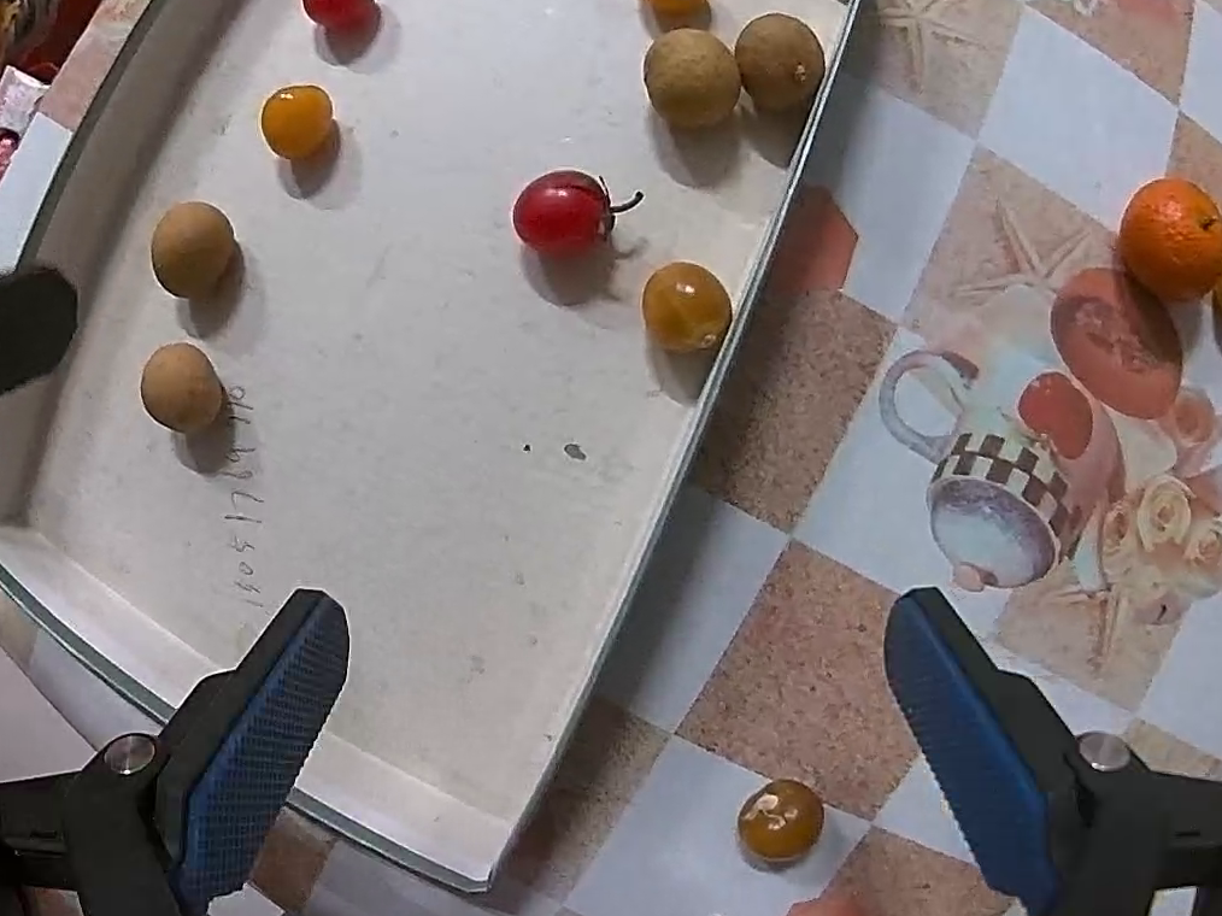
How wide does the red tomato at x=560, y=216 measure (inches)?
~1.0 inches
